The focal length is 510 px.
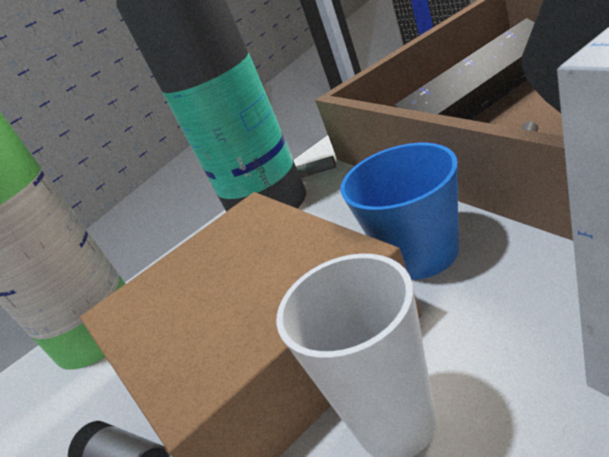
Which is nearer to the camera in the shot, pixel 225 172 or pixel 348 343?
pixel 348 343

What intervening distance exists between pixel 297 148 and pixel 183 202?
0.70m

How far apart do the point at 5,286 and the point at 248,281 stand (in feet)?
0.64

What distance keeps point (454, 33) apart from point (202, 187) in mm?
2415

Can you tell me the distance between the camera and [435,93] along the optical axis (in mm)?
504

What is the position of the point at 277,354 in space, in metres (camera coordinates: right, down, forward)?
(-0.015, 0.069, 0.281)

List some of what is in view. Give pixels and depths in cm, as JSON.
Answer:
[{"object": "battery", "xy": [317, 166], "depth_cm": 56.6}, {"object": "box", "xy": [224, 331], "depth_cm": 31.2}, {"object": "cup", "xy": [371, 370], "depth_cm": 22.3}]

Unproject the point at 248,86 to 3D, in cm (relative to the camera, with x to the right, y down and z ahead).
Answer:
(-5.0, -12.8, 46.1)

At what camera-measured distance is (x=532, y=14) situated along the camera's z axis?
612mm

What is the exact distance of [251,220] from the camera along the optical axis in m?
0.41

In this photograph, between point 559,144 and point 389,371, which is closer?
point 389,371

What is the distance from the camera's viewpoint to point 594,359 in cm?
25.3

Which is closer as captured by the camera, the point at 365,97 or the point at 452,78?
the point at 452,78

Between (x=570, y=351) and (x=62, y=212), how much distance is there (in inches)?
14.63

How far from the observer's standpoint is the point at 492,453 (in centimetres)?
26.0

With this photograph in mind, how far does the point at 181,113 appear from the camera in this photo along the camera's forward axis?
462 millimetres

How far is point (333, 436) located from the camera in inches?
11.84

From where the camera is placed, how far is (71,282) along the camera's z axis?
16.09 inches
